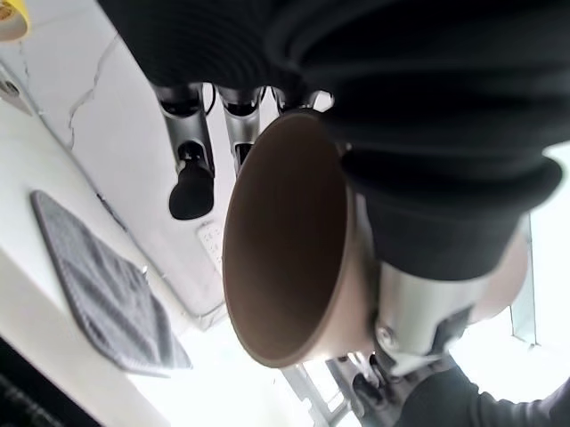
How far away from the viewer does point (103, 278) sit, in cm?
The depth is 32.9 cm.
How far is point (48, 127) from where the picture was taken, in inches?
24.1 in, roughly.
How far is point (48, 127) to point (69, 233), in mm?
They're about 464 mm apart.
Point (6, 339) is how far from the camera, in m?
Its depth is about 0.204 m.
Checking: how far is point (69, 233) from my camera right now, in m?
Roughly 0.322 m.
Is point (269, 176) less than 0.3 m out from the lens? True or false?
true
